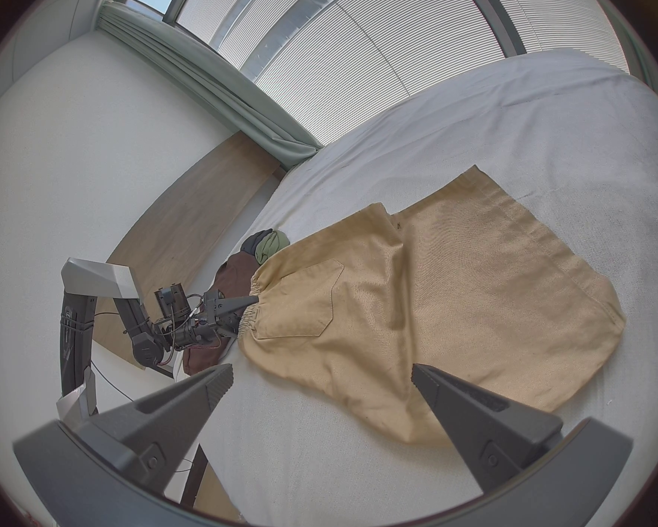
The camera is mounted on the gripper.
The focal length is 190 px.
Between the spot at pixel column 317, row 327 and the spot at pixel column 167, row 370, which is nearer the lens?
=> the spot at pixel column 317, row 327
Please give distance of the spot at pixel column 256, row 107 from the spot at pixel column 317, row 327.
=> about 135.3 cm
quick check: the spot at pixel column 334, row 107 or the spot at pixel column 427, row 431 closer to cam?
=> the spot at pixel column 427, row 431
From the camera's point of view, is the spot at pixel column 256, row 107 more than 40 cm away? Write 1 for yes and 0 for no.
=> 1
Tell me the distance from the viewpoint to the spot at pixel column 443, row 357.
=> about 12.5 cm
